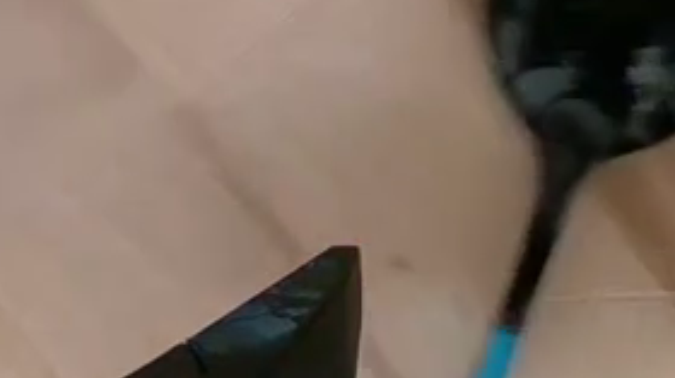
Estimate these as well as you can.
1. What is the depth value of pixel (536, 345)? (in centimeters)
12.7 centimeters
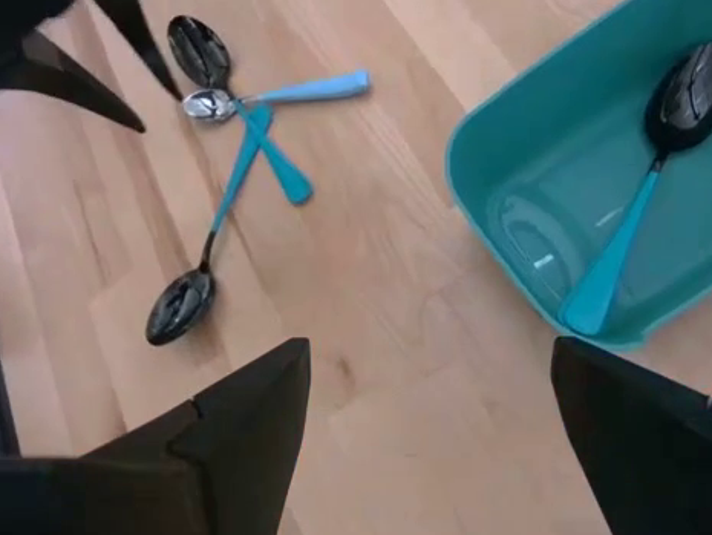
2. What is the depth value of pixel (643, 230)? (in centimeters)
29.3 centimeters
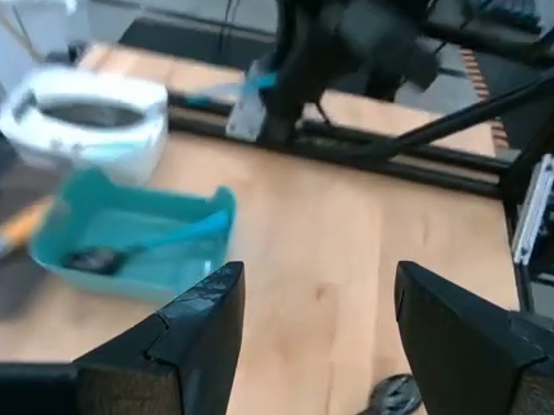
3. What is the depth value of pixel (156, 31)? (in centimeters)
226.9 centimeters
